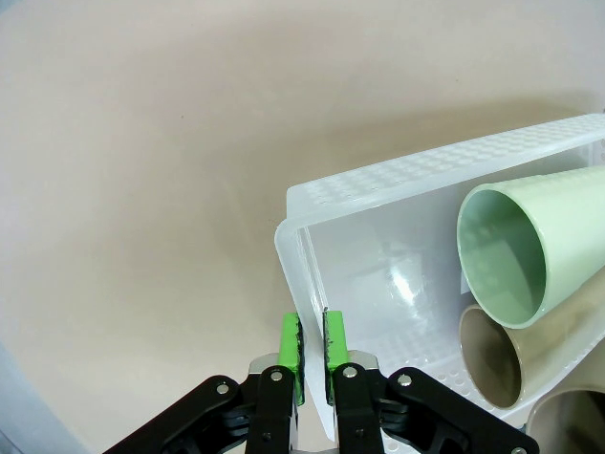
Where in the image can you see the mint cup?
[531, 248]

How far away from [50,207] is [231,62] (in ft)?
0.613

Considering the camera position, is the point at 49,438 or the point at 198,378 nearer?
the point at 198,378

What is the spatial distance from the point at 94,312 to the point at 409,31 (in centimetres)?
33.7

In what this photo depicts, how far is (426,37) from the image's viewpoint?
0.192 m

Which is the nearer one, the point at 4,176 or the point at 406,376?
the point at 406,376

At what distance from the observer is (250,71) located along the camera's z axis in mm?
200

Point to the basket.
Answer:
[426, 170]

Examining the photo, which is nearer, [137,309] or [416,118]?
[416,118]

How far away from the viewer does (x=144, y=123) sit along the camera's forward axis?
0.689 ft

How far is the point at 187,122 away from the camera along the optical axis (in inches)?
8.32

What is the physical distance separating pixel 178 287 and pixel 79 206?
10.2 cm

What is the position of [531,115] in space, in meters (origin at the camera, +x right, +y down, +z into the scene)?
(0.172, -0.084, 0.210)

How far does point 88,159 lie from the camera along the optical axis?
217 millimetres

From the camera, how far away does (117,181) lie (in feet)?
0.736

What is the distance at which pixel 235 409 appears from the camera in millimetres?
90

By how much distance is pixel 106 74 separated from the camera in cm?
19.5

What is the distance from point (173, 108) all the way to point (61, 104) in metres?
0.094

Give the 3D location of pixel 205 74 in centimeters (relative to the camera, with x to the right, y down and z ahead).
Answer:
(-6.1, -9.7, 20.0)
